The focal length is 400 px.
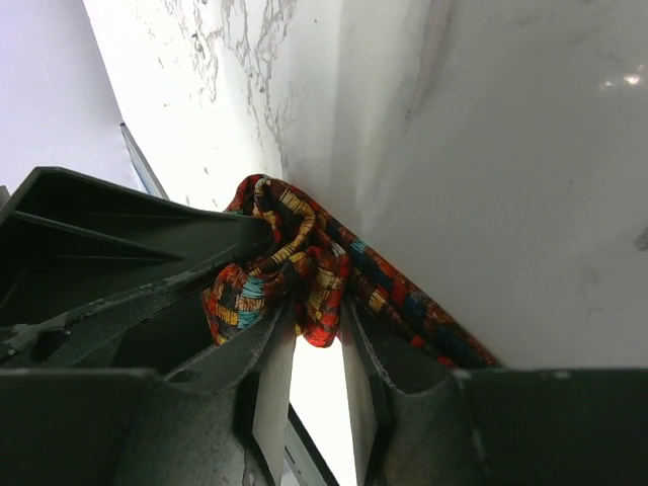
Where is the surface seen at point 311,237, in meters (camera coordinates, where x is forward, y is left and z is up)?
(0.145, 0.004, 0.002)

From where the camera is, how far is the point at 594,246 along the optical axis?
0.067 m

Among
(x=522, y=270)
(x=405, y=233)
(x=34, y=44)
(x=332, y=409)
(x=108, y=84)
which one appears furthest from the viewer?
(x=108, y=84)

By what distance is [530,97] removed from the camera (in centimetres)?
6.7

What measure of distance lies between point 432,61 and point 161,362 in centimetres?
13.0

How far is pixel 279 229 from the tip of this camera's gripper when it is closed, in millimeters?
30

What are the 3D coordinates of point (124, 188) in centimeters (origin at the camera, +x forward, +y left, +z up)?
(13.7, 6.9, 1.9)

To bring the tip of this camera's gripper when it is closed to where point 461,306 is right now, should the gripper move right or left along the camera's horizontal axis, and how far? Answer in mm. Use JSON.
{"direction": "right", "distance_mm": 38}

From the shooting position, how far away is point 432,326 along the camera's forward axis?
0.109 metres

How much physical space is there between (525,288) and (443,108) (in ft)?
0.136

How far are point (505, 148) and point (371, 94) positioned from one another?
0.040 meters

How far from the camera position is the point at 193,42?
0.202 meters

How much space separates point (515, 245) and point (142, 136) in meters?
0.514

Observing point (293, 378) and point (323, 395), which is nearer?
point (323, 395)

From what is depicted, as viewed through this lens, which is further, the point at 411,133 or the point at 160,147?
the point at 160,147

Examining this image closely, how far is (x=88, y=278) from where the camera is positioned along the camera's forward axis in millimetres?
118

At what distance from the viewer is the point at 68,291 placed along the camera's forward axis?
114mm

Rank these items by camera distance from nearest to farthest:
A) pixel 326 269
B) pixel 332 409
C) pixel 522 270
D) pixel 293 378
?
pixel 522 270, pixel 326 269, pixel 332 409, pixel 293 378

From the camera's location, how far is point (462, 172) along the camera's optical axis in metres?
0.086

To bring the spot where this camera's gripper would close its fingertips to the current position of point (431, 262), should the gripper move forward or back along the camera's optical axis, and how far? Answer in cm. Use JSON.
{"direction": "back", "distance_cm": 4.3}

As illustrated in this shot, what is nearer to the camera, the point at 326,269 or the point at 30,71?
the point at 326,269

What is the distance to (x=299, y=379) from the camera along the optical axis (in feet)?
0.914

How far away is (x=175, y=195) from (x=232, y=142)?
26.5 cm

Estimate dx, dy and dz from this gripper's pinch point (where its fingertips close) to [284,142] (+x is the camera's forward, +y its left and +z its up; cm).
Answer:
(0.6, 1.3, 6.1)

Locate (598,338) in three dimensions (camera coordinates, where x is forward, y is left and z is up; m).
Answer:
(0.072, -0.051, -0.018)

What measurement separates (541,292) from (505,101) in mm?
38

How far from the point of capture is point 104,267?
4.82 inches
